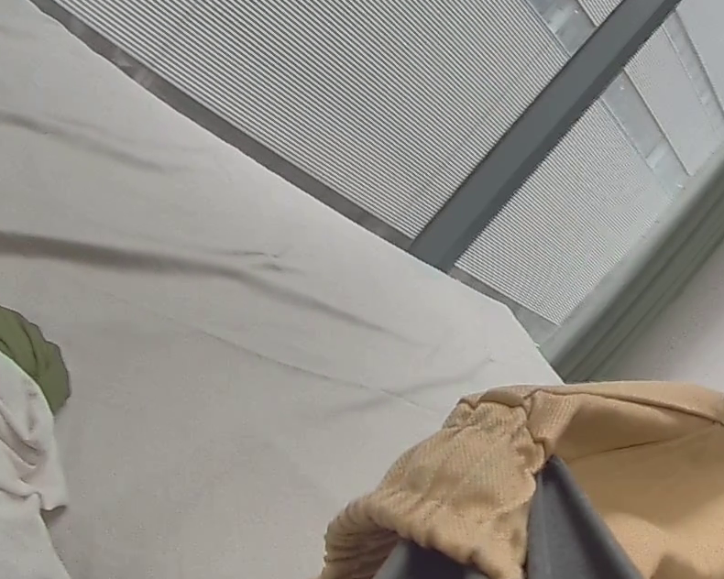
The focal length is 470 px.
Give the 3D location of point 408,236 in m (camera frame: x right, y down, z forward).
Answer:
(0.152, -0.175, 1.589)

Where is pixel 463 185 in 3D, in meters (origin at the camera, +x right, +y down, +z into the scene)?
(0.329, -0.344, 1.525)

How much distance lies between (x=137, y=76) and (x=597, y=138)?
1.41 meters

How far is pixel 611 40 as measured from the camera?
1.23 meters

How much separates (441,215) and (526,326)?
627mm

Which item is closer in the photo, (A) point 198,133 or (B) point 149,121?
(B) point 149,121

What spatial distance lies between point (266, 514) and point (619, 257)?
179.9cm

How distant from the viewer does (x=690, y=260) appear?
1732mm

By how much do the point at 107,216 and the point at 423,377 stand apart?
1.810ft

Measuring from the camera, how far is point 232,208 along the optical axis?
856 millimetres

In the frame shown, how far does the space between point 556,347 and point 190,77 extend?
5.239 feet

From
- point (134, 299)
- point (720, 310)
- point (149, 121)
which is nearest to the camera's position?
point (134, 299)

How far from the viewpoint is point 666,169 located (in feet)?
5.19

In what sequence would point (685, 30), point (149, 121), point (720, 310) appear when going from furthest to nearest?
1. point (720, 310)
2. point (685, 30)
3. point (149, 121)

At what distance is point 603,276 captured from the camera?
5.924 ft

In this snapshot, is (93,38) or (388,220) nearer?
(93,38)

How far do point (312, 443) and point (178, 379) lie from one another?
0.16 meters

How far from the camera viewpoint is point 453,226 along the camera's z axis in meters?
1.51

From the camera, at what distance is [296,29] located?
1113 mm

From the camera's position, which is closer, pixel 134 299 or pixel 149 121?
pixel 134 299

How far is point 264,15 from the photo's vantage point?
3.523 ft

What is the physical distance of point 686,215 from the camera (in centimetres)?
157.6

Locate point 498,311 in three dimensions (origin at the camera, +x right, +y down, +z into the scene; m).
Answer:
(0.450, 0.082, 1.559)
